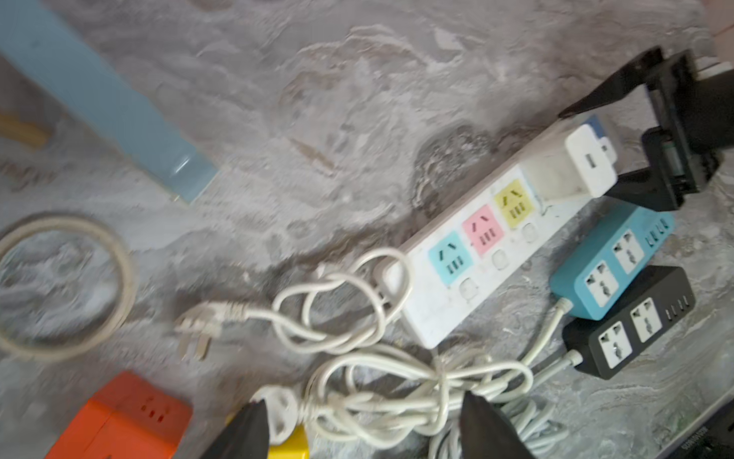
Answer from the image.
Is point 400,277 more remote from the camera than point 46,39?
yes
how far away is point 443,162 from the camera in this shot
I need it in millimetres.
337
Distance of point 66,237 from the lens? I need it in millimetres.
245
Compute the depth of point 34,210 in camera coordinates. I need it in millimetres.
240
Depth to point 417,363, please. I need it in millimetres.
306
Work out how far point 75,382 is from the camera's viewpoint. I need it in millimetres.
243
